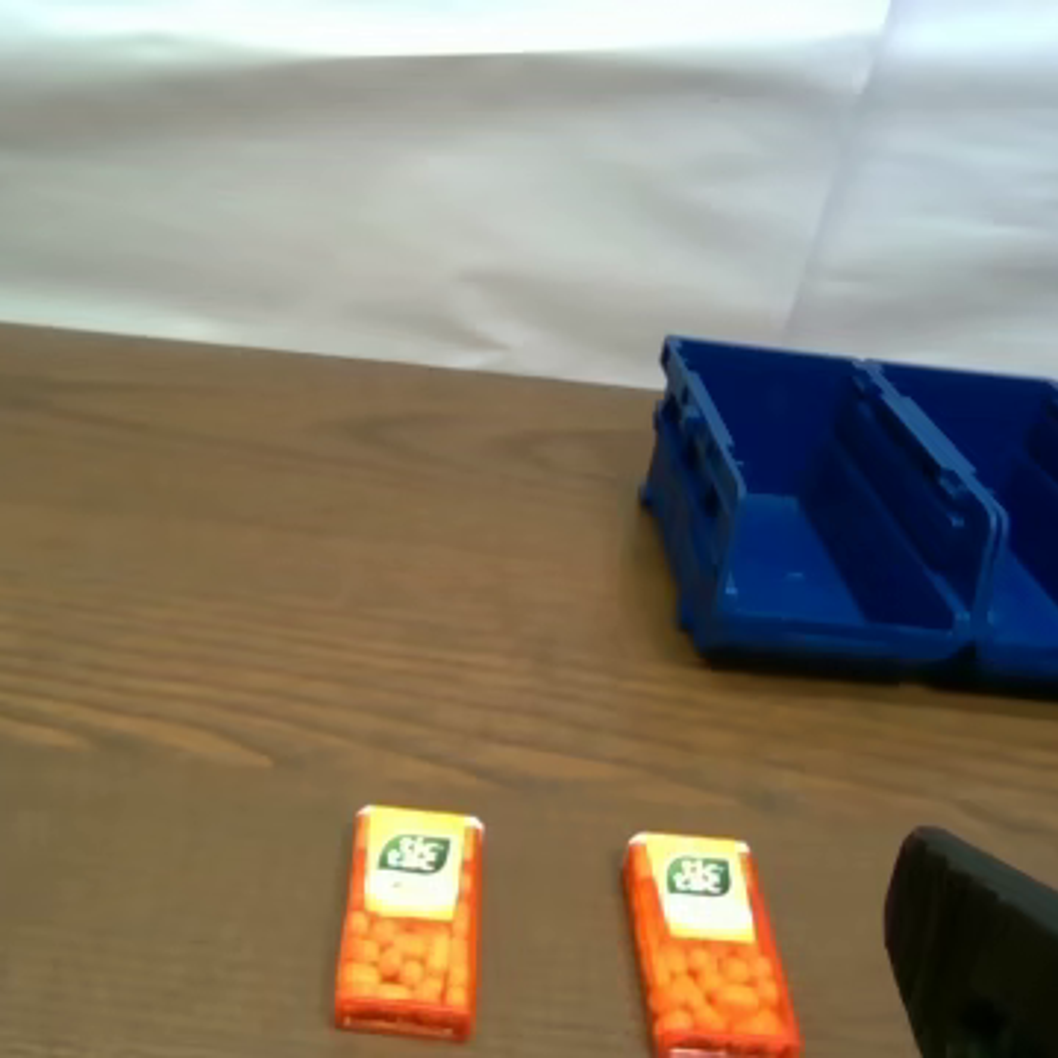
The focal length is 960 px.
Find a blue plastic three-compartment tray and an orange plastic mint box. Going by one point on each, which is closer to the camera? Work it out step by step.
Blue plastic three-compartment tray: pixel (1000, 530), depth ≈ 34.0 cm
Orange plastic mint box: pixel (412, 915), depth ≈ 26.2 cm
Depths: 26.2 < 34.0
Answer: orange plastic mint box
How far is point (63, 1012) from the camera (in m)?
0.243
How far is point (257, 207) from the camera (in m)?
0.549
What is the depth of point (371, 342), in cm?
59.3
